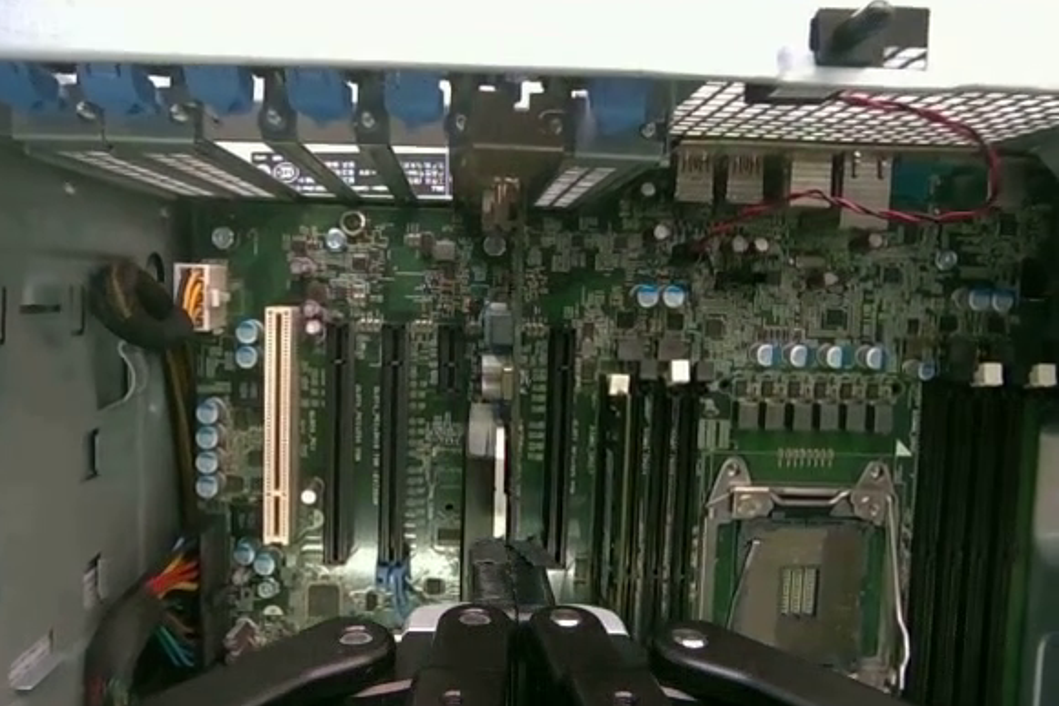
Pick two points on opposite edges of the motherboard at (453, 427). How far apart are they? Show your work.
Physical span ≈ 27.4 cm
Edge pixels: (195, 424), (920, 435)
Apparent span = √((920 − 195)² + (435 − 424)²) = 725 px
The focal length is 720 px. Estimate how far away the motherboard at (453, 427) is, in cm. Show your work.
Distance from the camera = focal length × physical span ÷ apparent span = 720 × 27.4 ÷ 725 = 27.2 cm
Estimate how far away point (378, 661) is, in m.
0.097
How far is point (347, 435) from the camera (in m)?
0.267
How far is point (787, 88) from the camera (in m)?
0.123
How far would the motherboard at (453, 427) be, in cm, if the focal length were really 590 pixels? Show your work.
Distance from the camera = focal length × physical span ÷ apparent span = 590 × 27.4 ÷ 725 = 22.3 cm
